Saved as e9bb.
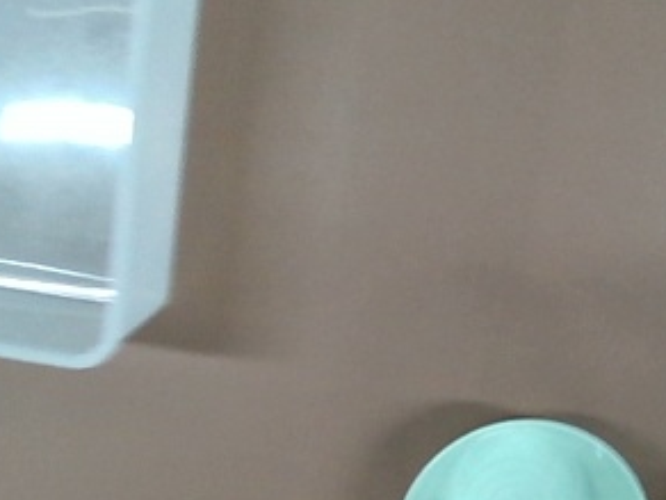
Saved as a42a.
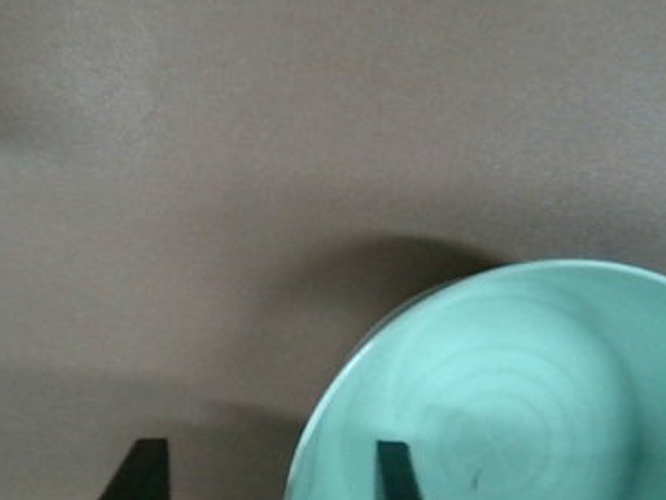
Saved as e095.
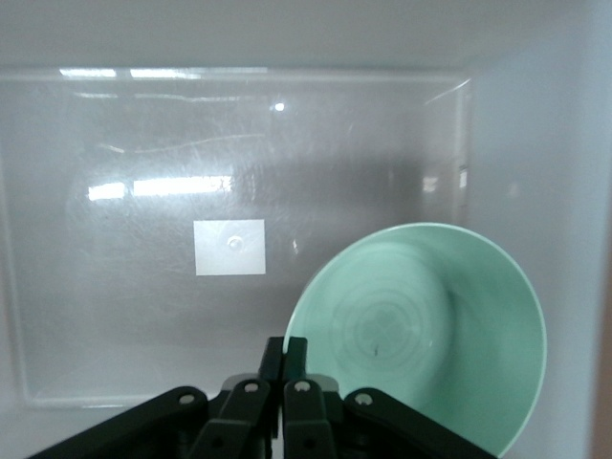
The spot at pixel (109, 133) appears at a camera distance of 22.2 cm.
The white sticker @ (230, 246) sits 23.4 cm from the camera.
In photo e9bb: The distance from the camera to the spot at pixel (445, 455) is 41.9 cm.
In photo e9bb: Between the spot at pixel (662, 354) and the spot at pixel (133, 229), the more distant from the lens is the spot at pixel (662, 354).
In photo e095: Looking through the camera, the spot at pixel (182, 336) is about 24.0 cm away.
